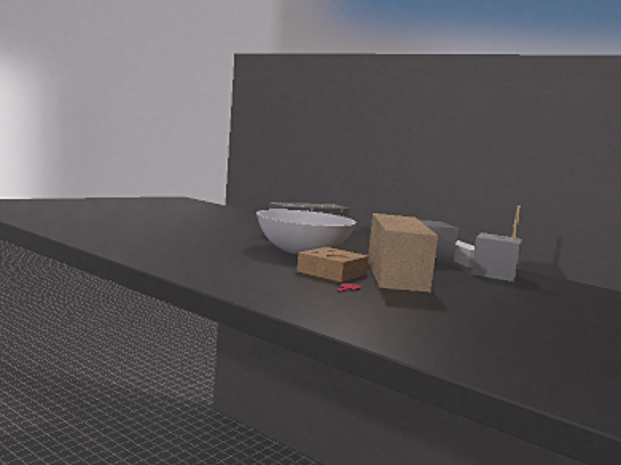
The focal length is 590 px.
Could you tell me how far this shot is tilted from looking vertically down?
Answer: about 81 degrees
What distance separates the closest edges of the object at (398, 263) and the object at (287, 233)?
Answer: about 3.0 cm
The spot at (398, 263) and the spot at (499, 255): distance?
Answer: about 22.9 cm
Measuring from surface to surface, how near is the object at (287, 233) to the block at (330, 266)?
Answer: about 3.0 cm
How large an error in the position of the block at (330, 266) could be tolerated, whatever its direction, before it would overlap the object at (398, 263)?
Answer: about 1.0 cm
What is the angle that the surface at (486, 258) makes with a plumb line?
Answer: about 0 degrees
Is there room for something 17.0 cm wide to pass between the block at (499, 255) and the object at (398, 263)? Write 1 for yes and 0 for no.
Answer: 0
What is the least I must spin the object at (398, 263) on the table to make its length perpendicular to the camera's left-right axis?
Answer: about 0 degrees
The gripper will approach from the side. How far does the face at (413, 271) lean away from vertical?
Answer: about 0 degrees
